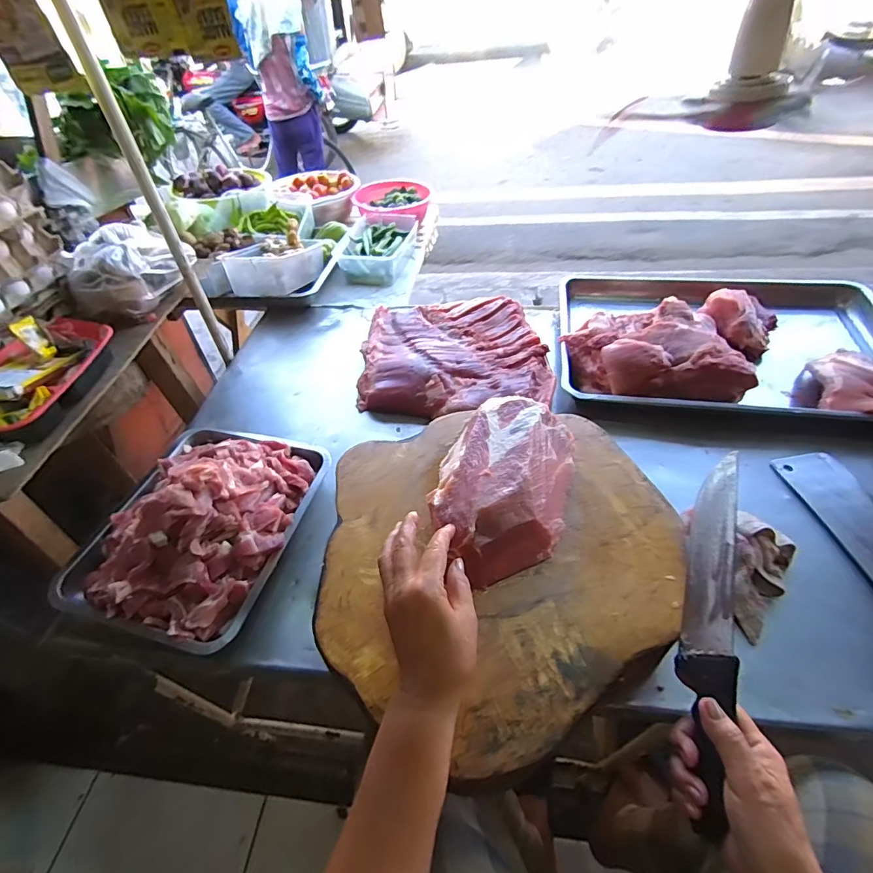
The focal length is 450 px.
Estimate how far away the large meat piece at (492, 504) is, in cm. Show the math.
Opposite edges: (496, 397), (496, 583)
Physical span across the view ≈ 21.0 cm
Span in pixels = 583 − 397 = 186 px
Distance from the camera = focal length × physical span / span in pixels = 450 × 21.0 / 186 = 50.8 cm
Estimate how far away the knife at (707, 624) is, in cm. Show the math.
Opposite edges: (717, 464), (717, 843)
Physical span across the view ≈ 34.8 cm
Span in pixels = 843 − 464 = 379 px
Distance from the camera = focal length × physical span / span in pixels = 450 × 34.8 / 379 = 41.3 cm
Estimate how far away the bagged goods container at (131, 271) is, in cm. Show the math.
Opposite edges: (65, 274), (181, 274)
Physical span across the view ≈ 19.2 cm
Span in pixels = 181 − 65 = 116 px
Distance from the camera = focal length × physical span / span in pixels = 450 × 19.2 / 116 = 74.5 cm
